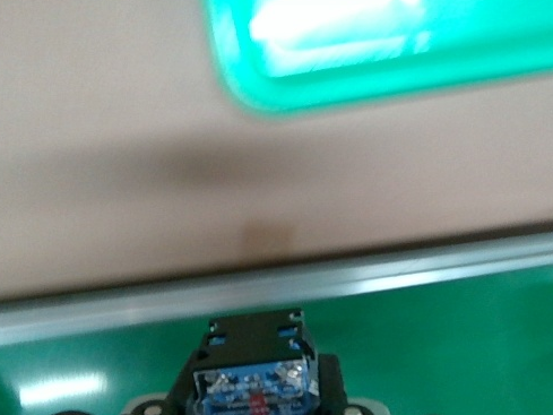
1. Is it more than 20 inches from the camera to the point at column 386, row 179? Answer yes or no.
no
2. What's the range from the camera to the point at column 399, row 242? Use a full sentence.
The point at column 399, row 242 appears at a camera distance of 10.1 inches.
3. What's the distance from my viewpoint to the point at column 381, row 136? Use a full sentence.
The point at column 381, row 136 has a depth from the camera of 9.5 inches.
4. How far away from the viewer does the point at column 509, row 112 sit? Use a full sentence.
The distance from the camera to the point at column 509, row 112 is 9.4 inches.
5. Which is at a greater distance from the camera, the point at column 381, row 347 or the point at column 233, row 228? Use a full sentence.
Looking at the point at column 381, row 347 and the point at column 233, row 228, the one further back is the point at column 233, row 228.
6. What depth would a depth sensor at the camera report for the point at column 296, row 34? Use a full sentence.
The camera sees the point at column 296, row 34 at a depth of 8.9 inches.
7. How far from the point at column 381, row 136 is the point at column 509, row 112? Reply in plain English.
Straight-line distance, the point at column 509, row 112 to the point at column 381, row 136: 2.9 inches.
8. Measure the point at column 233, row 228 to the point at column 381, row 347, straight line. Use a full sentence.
Measured in 3D, the distance from the point at column 233, row 228 to the point at column 381, row 347 is 4.1 inches.
